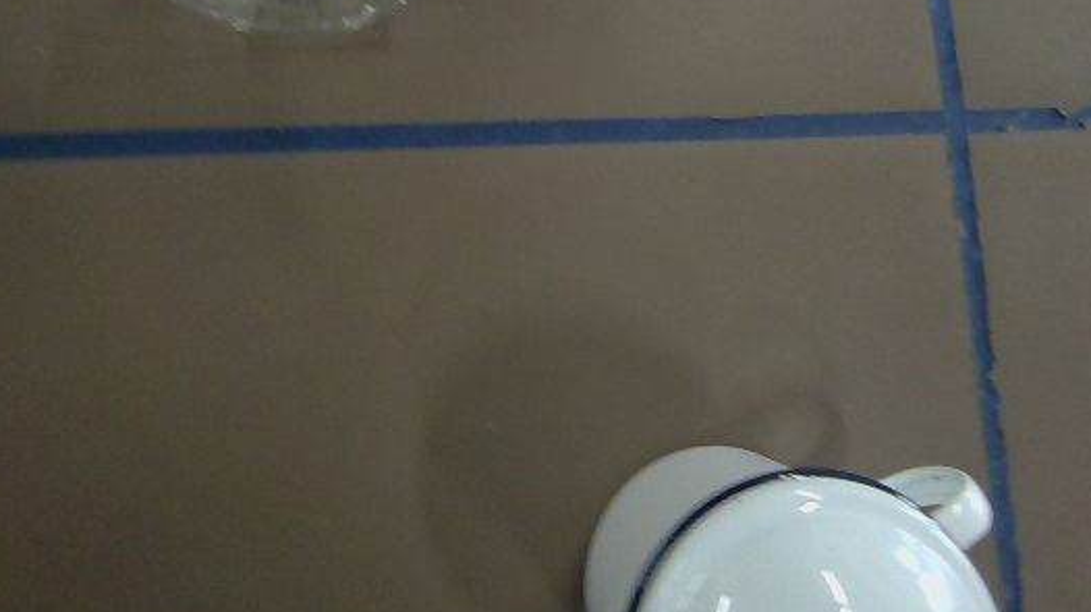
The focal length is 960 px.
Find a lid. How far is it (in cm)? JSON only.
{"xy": [797, 569], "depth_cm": 26.0}
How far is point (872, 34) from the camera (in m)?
0.401
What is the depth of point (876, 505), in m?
0.270
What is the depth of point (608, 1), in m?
0.387
